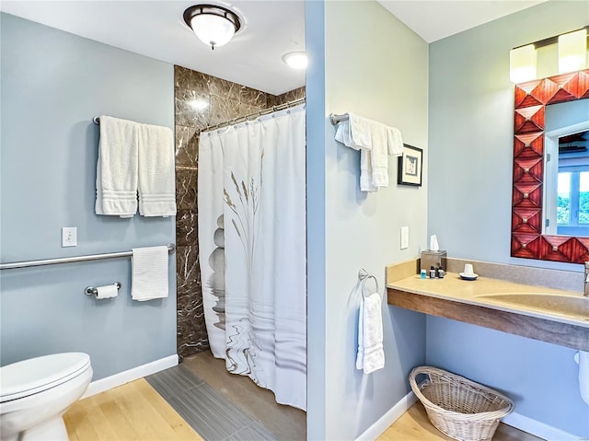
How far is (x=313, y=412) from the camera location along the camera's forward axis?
1.55m

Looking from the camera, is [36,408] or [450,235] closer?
[36,408]

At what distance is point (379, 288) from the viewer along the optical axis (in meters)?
1.78

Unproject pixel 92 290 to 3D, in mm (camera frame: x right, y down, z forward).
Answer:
(-1337, 463, 2107)

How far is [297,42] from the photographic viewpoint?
2.16m

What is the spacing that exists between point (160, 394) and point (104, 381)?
1.34ft

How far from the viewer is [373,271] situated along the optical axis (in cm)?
174

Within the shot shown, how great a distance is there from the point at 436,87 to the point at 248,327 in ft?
6.98

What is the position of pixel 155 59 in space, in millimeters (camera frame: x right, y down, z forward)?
(-1044, -1206, 2385)

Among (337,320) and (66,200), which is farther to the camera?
(66,200)

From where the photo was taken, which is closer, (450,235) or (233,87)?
(450,235)

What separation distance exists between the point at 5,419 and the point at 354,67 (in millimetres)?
2278

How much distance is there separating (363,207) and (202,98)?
5.90 feet

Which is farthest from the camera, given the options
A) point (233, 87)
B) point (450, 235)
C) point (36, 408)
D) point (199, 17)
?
point (233, 87)

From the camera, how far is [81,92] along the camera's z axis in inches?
81.0

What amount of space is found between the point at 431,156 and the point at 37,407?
258 cm

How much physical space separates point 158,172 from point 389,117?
5.36 ft

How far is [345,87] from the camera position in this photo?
1.54m

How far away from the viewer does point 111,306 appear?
87.9 inches

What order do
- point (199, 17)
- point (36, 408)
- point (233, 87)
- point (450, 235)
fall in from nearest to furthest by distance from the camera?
1. point (36, 408)
2. point (199, 17)
3. point (450, 235)
4. point (233, 87)

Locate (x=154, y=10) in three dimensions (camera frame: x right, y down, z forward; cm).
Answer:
(-78, -117, 178)

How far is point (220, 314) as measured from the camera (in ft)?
8.52

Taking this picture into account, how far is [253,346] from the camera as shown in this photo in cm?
229
